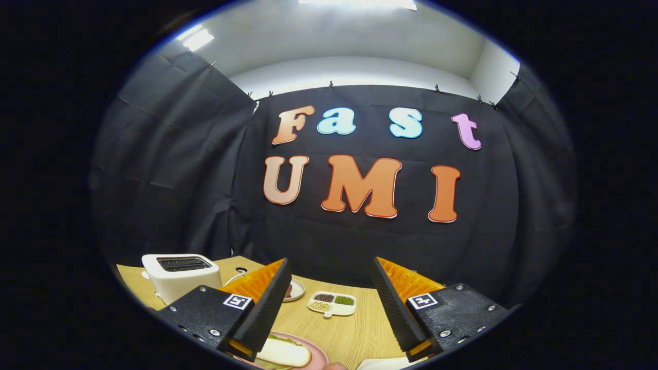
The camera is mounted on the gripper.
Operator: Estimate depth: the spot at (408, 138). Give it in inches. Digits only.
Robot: 32
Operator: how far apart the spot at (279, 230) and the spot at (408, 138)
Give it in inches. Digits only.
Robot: 37
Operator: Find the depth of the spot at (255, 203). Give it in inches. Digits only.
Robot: 41
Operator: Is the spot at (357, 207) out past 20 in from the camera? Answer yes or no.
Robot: Yes
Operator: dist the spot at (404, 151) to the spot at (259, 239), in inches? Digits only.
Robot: 42
